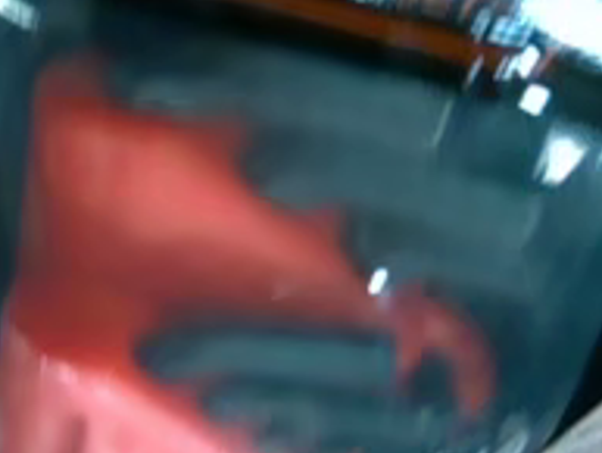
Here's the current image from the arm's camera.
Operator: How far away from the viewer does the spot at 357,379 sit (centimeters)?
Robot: 8.2
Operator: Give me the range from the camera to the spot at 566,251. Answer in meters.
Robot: 0.077
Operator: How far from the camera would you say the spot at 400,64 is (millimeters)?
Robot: 70
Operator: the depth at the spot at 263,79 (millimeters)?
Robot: 71
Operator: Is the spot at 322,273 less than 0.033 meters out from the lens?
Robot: no
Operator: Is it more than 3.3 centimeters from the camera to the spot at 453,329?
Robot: yes
